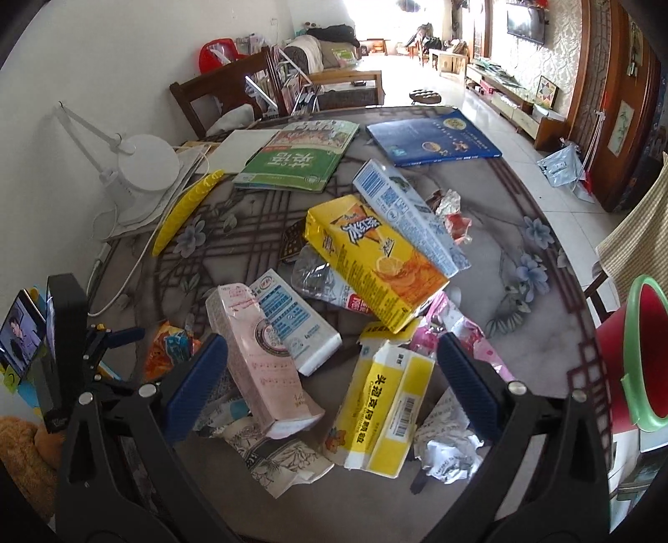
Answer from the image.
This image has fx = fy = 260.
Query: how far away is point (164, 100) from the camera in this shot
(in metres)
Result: It's about 0.585 metres away.
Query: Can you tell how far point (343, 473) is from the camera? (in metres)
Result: The depth is 0.179 metres.
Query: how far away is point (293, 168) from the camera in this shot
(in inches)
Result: Roughly 17.3 inches from the viewpoint.
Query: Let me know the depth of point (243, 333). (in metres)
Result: The depth is 0.209 metres.
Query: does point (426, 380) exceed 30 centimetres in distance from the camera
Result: no
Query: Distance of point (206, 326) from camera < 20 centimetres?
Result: no
